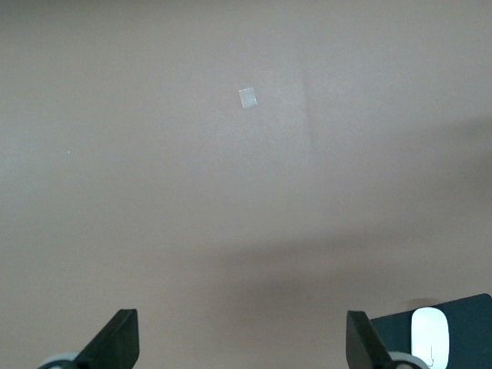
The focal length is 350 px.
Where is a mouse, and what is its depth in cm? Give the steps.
Position in the image: (431, 336)
Edge pixels: (411, 340), (449, 340)
Apparent size = 449 - 411 = 38 px
Real size ≈ 5.9 cm
Distance from the camera = focal length * real size / apparent size = 350 * 5.9 / 38 = 54.3 cm
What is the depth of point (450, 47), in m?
0.543
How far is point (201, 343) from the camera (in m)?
0.614
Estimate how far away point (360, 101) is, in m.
0.561
